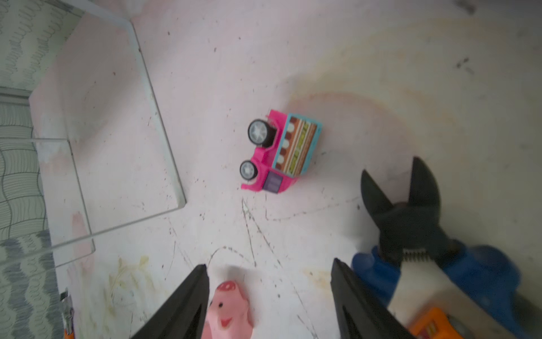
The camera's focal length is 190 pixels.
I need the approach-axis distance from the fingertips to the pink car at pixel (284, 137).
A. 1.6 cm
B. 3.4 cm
B
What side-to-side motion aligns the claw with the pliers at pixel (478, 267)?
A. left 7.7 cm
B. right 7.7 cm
B
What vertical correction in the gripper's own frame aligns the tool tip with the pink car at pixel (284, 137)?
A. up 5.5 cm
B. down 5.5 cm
A
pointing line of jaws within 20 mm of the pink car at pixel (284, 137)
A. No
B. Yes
A
